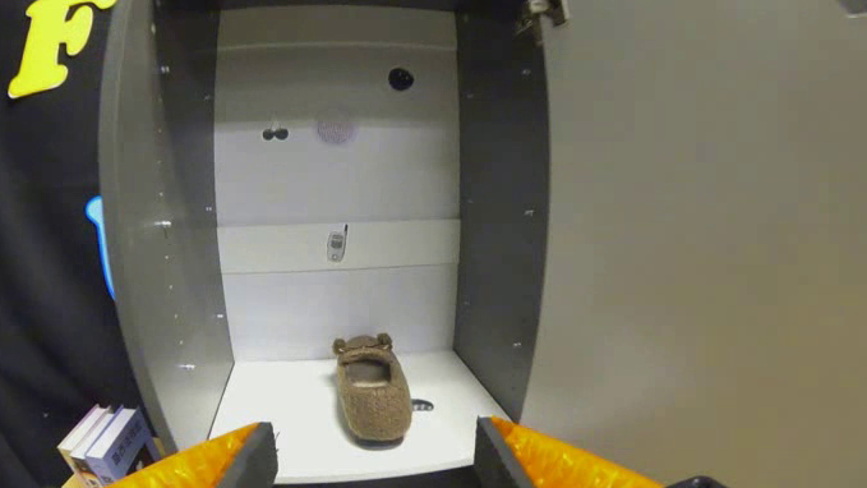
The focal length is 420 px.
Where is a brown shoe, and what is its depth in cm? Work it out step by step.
Position in the image: (372, 390)
Endpoints: (337, 396), (408, 386)
Span in the image = sqrt((408 - 337)^2 + (396 - 386)^2) = 72 px
Real span: about 7.4 cm
Distance from the camera = focal length * real span / span in the image = 420 * 7.4 / 72 = 43.2 cm
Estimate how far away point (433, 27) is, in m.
0.536
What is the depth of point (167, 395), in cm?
30.3
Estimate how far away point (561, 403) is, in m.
0.310
